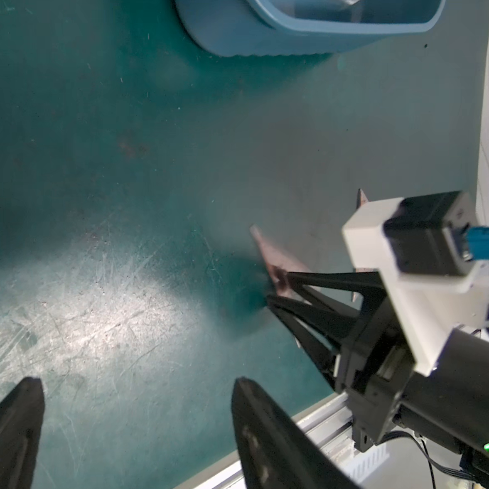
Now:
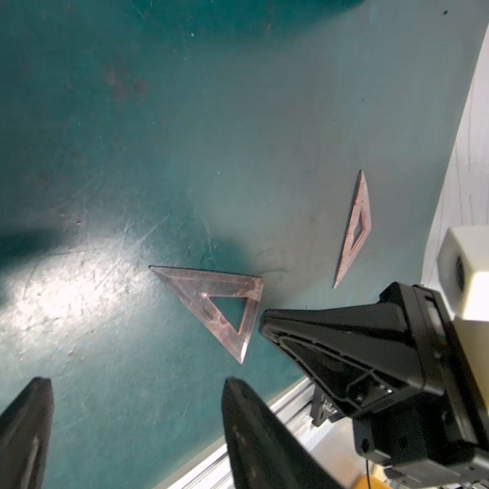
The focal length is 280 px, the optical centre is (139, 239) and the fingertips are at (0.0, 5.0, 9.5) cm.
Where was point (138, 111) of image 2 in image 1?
[144, 163]
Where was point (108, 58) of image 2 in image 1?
[120, 132]
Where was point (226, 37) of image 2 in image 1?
[208, 104]
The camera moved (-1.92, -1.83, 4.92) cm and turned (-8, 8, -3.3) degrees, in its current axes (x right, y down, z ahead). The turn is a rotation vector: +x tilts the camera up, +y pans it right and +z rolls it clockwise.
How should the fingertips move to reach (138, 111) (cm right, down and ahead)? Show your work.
Match in image 1: (144, 163)
Lens distortion: small
With the camera's turn undone = (144, 163) rotated by (8, -8, 3.3) degrees = (110, 118)
Disparity in x = 110 - 138 = -28 px
Pixels from centre = 110 - 139 = -29 px
Depth = (focal length * move right - pixels from centre * move ahead) / disparity = (280 * (-1.92) - (-29) * 4.92) / (-28) = (-537.6 - (-142.68)) / (-28) = -394.92 / (-28) = 14.1 cm
Right of the camera: about 0.0 cm
Down from the camera: about -6.0 cm
From the fingertips = (right, down, depth) - fingertips = (0.0, -6.0, 14.1) - (0.0, 5.0, 9.5) = (0.0, -11.0, 4.6) cm
Between the fingers? no
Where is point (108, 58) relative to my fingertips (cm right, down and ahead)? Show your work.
Match in image 1: (120, 132)
Lens distortion: small
With the camera's turn undone = (120, 132) rotated by (8, -8, 3.3) degrees = (85, 80)
Disparity in x = 85 - 108 = -23 px
Pixels from centre = 85 - 139 = -54 px
Depth = (focal length * move right - pixels from centre * move ahead) / disparity = (280 * (-1.92) - (-54) * 4.92) / (-23) = (-537.6 - (-265.68)) / (-23) = -271.92 / (-23) = 11.8 cm
Right of the camera: about -1.3 cm
Down from the camera: about -7.1 cm
From the fingertips = (right, down, depth) - fingertips = (-1.3, -7.1, 11.8) - (0.0, 5.0, 9.5) = (-1.3, -12.1, 2.3) cm
Between the fingers? no
